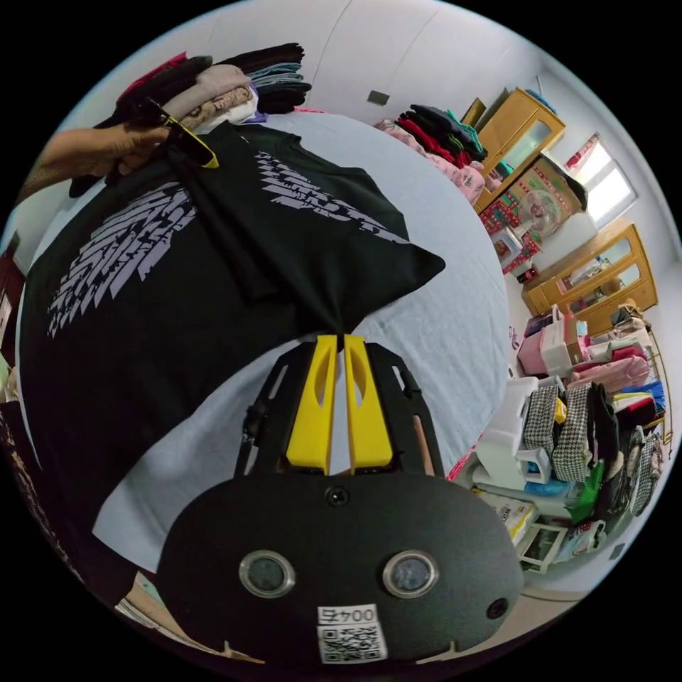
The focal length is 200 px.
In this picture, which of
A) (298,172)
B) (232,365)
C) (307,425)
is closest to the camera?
(307,425)

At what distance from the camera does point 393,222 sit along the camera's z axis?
0.876 feet

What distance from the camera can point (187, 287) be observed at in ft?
0.54

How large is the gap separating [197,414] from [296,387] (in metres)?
0.14

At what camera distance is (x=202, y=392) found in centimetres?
15.5

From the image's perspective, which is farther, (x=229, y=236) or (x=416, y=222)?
(x=416, y=222)

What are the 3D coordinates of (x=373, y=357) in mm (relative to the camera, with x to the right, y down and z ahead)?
(17, 5, 100)

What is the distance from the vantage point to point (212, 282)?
0.562 feet

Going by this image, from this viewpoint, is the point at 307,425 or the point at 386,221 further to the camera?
the point at 386,221

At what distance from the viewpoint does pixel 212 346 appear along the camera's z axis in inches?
6.42

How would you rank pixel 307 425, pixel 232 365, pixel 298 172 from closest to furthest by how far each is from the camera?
pixel 307 425
pixel 232 365
pixel 298 172

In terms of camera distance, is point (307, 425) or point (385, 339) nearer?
point (307, 425)

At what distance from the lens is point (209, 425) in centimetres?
15.1

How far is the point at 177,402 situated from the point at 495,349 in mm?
436

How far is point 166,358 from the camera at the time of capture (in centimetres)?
14.7

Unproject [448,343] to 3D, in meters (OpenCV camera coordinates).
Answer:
(0.153, -0.005, 0.254)

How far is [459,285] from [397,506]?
13.63 inches

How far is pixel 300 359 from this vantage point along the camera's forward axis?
98 mm

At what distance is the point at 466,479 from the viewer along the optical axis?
1.14 m

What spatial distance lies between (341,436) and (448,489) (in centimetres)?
15.4

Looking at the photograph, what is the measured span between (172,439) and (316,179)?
15.56 inches

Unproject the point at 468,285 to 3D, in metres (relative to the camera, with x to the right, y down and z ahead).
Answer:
(0.229, -0.109, 0.300)

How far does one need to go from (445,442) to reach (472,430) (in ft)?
0.17
